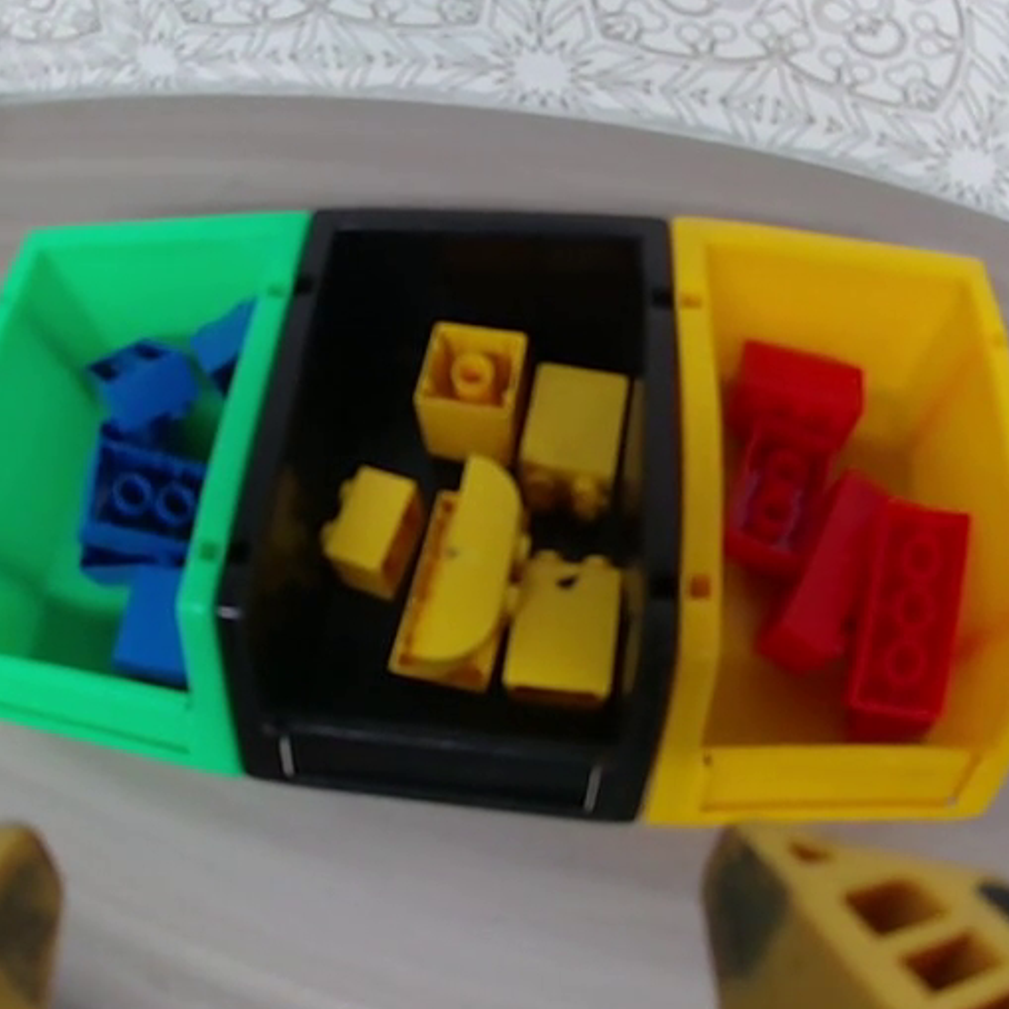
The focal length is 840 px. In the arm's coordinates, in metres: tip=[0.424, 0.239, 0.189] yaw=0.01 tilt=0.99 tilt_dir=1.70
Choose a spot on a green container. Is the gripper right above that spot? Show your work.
Green container: at (18, 629)
Going straight down, the gripper lands at: (500, 881)
Error right in the image ≈ -0.183 m
Error up in the image ≈ 0.091 m
Image right, in the arm's axes = (cos(yaw), sin(yaw)) = (cos(0.01), sin(0.01)) = (1.000, 0.010)
Image up, in the arm's axes = (-sin(yaw), cos(yaw)) = (-0.010, 1.000)
Move = error right · image right + error up · image up = -0.183 · (1.000, 0.010) + 0.091 · (-0.010, 1.000) = (-0.184, 0.089) m
Goal = tip + move = (0.424, 0.239) + (-0.184, 0.089) = (0.240, 0.328) m
Distance to move = √((-0.184)² + 0.089²) = 0.204 m
Lined up (within 0.02 m)? 0.204 ≥ 0.02, so no
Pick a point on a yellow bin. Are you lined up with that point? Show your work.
Yellow bin: at (801, 776)
Going straight down, the gripper lands at: (500, 881)
Error right in the image ≈ 0.090 m
Error up in the image ≈ 0.020 m
Image right, in the arm's axes = (cos(yaw), sin(yaw)) = (cos(0.01), sin(0.01)) = (1.000, 0.010)
Image up, in the arm's axes = (-sin(yaw), cos(yaw)) = (-0.010, 1.000)
Move = error right · image right + error up · image up = 0.090 · (1.000, 0.010) + 0.020 · (-0.010, 1.000) = (0.090, 0.021) m
Goal = tip + move = (0.424, 0.239) + (0.090, 0.021) = (0.514, 0.260) m
Distance to move = √(0.090² + 0.021²) = 0.092 m
Lined up (within 0.02 m)? 0.092 ≥ 0.02, so no
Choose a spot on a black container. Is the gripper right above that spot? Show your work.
Black container: at (322, 716)
Going straight down, the gripper lands at: (500, 881)
Error right in the image ≈ -0.047 m
Error up in the image ≈ 0.049 m
Image right, in the arm's axes = (cos(yaw), sin(yaw)) = (cos(0.01), sin(0.01)) = (1.000, 0.010)
Image up, in the arm's axes = (-sin(yaw), cos(yaw)) = (-0.010, 1.000)
Move = error right · image right + error up · image up = -0.047 · (1.000, 0.010) + 0.049 · (-0.010, 1.000) = (-0.047, 0.049) m
Goal = tip + move = (0.424, 0.239) + (-0.047, 0.049) = (0.377, 0.288) m
Distance to move = √((-0.047)² + 0.049²) = 0.068 m
Lined up (within 0.02 m)? 0.068 ≥ 0.02, so no
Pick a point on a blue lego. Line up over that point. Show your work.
Blue lego: at (145, 655)
Going straight down, the gripper lands at: (500, 881)
Error right in the image ≈ -0.109 m
Error up in the image ≈ 0.072 m
Image right, in the arm's axes = (cos(yaw), sin(yaw)) = (cos(0.01), sin(0.01)) = (1.000, 0.010)
Image up, in the arm's axes = (-sin(yaw), cos(yaw)) = (-0.010, 1.000)
Move = error right · image right + error up · image up = -0.109 · (1.000, 0.010) + 0.072 · (-0.010, 1.000) = (-0.110, 0.071) m
Goal = tip + move = (0.424, 0.239) + (-0.110, 0.071) = (0.314, 0.310) m
Distance to move = √((-0.110)² + 0.071²) = 0.131 m
Lined up already (within 0.02 m)? 0.131 ≥ 0.02, so no
